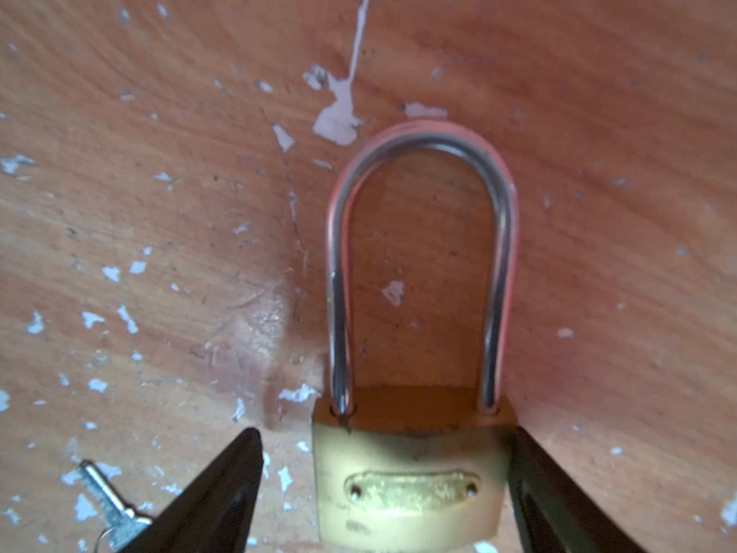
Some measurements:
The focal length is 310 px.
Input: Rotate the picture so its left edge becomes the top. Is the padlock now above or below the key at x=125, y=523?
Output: below
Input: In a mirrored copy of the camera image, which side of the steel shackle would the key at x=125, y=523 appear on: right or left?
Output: right
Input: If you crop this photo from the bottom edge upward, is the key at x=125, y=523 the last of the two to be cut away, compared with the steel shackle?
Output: no
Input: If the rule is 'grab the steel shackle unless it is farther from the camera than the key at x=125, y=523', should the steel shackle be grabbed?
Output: yes
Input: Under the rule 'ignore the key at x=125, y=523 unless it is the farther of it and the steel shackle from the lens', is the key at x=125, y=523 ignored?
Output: no
